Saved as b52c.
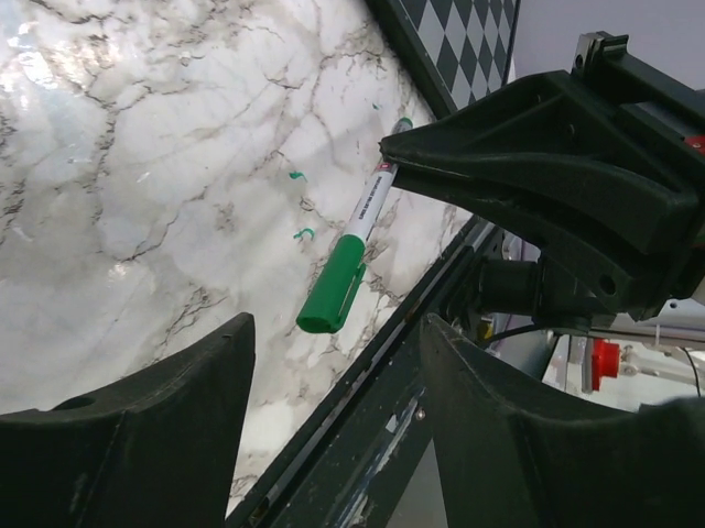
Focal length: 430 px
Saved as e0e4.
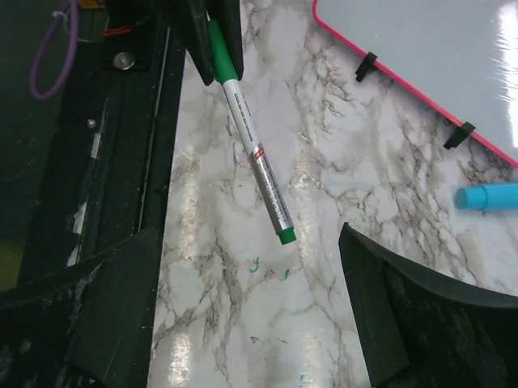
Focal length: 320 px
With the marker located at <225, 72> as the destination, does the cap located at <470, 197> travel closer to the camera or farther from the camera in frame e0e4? closer
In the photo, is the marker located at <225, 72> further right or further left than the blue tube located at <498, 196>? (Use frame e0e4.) left
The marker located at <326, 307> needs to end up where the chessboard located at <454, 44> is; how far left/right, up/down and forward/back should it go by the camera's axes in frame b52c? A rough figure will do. right by 10 centimeters, up by 21 centimeters, forward by 24 centimeters
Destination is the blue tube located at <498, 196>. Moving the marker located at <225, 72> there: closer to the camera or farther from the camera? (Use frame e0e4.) farther
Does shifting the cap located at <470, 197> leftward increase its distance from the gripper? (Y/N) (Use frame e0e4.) N
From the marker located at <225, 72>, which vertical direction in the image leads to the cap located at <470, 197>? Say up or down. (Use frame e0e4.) down
